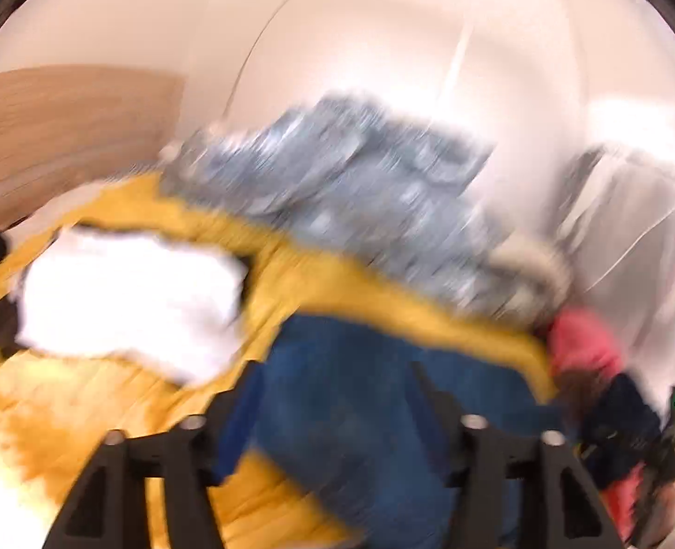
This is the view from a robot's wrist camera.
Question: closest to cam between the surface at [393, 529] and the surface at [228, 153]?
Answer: surface at [393, 529]

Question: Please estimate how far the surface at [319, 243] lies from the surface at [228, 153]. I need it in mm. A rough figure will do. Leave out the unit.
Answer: 284

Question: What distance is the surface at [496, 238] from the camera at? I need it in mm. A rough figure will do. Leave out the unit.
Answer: 713

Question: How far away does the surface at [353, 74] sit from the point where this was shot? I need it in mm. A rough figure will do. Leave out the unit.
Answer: 975

